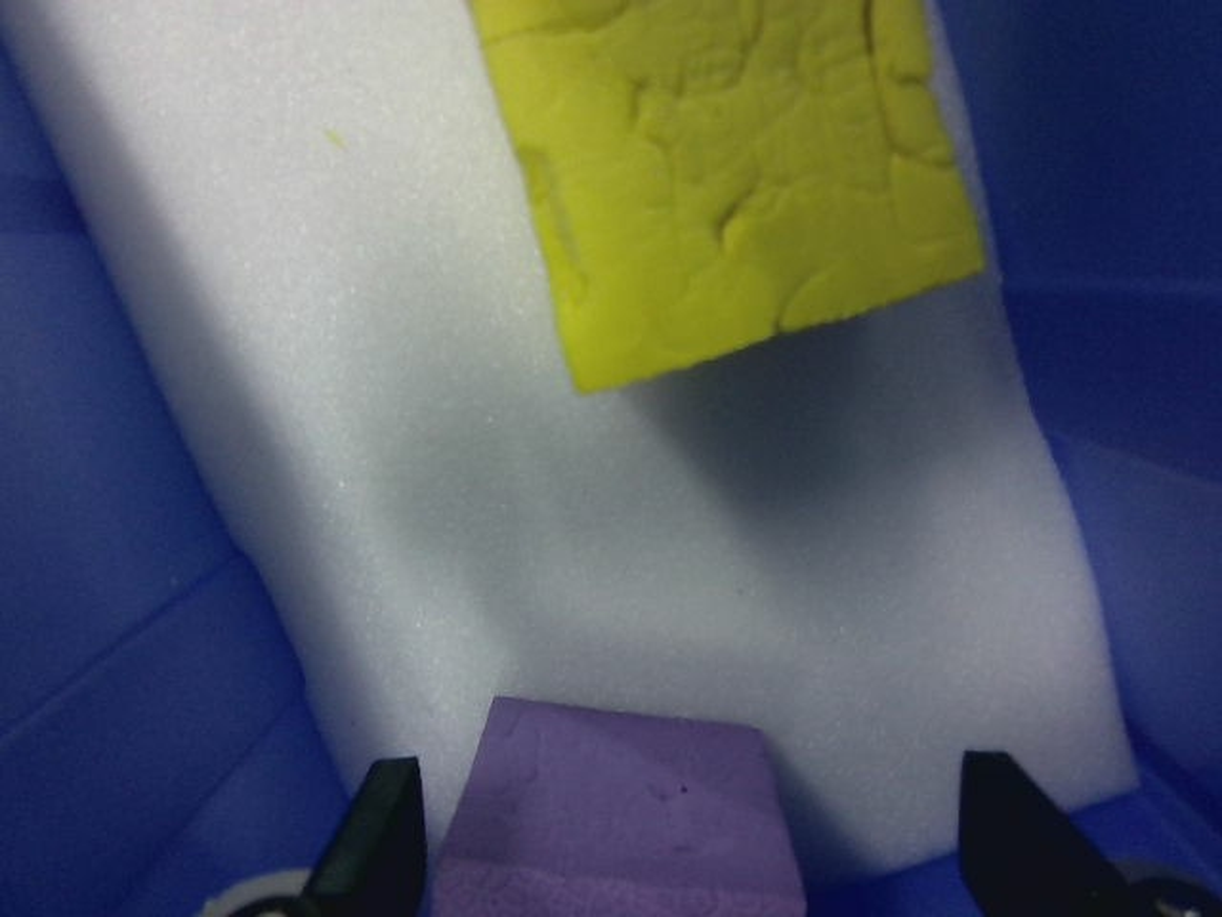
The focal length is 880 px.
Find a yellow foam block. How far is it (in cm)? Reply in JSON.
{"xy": [745, 180], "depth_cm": 11.4}
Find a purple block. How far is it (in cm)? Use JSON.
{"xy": [596, 812], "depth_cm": 16.1}
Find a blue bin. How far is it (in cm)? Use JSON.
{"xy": [167, 774], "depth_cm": 14.5}
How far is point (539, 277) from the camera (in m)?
0.179
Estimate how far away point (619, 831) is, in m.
0.156
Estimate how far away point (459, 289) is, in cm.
17.9
